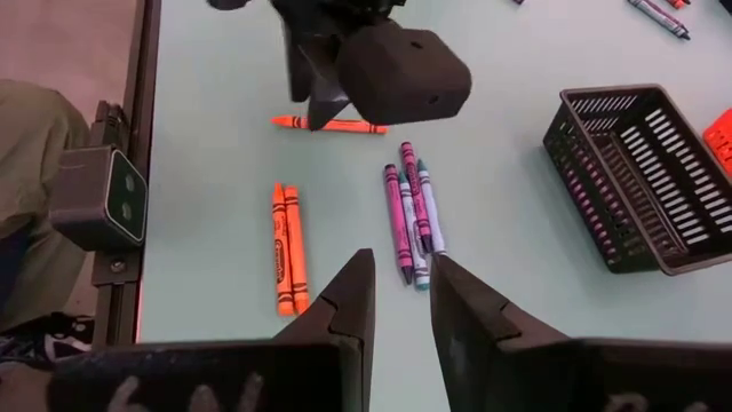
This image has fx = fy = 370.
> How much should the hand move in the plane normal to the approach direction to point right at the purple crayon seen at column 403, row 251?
right 1.1 cm, then down 6.0 cm
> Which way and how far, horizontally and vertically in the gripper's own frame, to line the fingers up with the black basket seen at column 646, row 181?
right 23.5 cm, then down 3.9 cm
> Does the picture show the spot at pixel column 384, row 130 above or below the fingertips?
above
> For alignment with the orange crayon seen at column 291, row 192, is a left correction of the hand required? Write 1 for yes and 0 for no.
1
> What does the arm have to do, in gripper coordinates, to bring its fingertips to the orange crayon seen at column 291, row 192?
left 6.5 cm, then down 2.5 cm, then forward 14.3 cm
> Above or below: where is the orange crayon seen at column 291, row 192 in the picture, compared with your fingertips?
above
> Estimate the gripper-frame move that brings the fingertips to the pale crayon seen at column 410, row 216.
right 1.7 cm, then down 4.4 cm, then forward 14.7 cm
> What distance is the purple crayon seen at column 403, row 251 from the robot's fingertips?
14.0 cm
